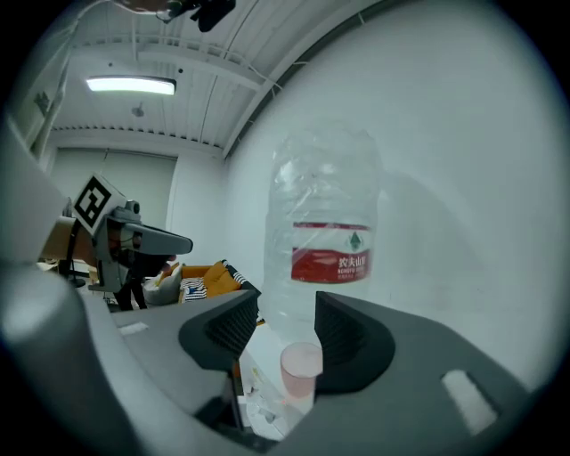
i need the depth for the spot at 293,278 It's 23.1 centimetres away.
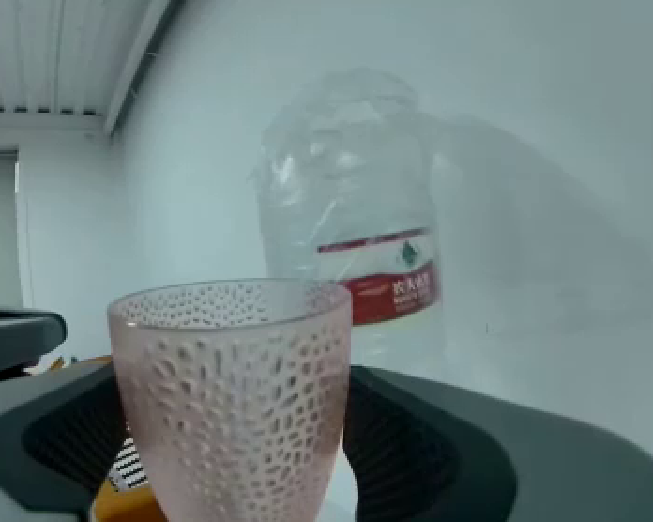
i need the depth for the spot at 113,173 It's 224.3 centimetres away.
